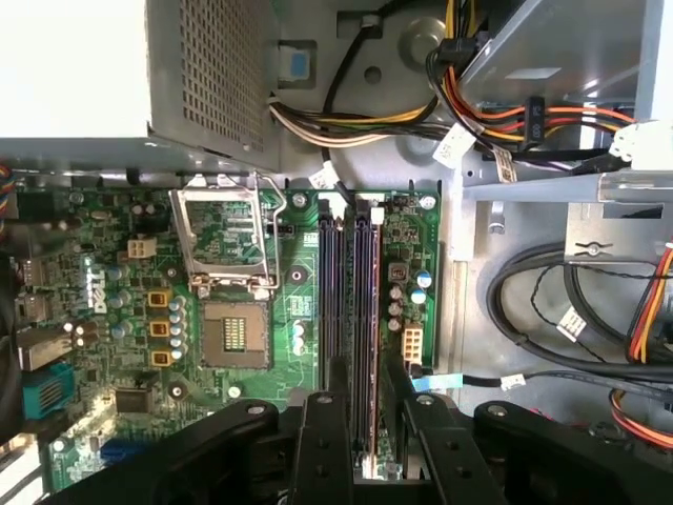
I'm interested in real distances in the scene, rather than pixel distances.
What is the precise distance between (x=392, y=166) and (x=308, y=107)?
5.9cm

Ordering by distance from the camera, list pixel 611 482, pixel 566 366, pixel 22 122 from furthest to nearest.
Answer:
pixel 566 366
pixel 22 122
pixel 611 482

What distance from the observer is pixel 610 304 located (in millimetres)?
244

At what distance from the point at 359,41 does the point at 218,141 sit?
0.433 feet

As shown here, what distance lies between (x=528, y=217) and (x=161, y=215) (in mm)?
213

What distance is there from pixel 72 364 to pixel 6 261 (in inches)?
3.54

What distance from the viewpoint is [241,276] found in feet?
0.776

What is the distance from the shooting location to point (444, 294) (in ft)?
0.814

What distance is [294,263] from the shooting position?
0.790 ft

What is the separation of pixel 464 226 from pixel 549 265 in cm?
5.2

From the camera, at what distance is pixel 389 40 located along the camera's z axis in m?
0.230

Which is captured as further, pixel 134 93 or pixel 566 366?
pixel 566 366

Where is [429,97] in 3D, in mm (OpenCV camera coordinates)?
(52, -90, 232)

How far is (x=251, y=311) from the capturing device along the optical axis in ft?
0.799

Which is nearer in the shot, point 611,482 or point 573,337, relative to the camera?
point 611,482

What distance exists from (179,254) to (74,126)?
155 mm

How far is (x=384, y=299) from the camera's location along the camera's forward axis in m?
0.234

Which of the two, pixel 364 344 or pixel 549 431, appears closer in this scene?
pixel 549 431

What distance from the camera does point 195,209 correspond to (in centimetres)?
23.7

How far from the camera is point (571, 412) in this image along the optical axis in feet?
0.839

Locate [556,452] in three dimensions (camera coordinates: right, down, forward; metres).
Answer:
(0.045, 0.040, 0.085)

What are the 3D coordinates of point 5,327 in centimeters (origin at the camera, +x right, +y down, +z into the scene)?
(-15.9, 3.4, 19.7)

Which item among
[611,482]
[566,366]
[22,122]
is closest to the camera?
[611,482]
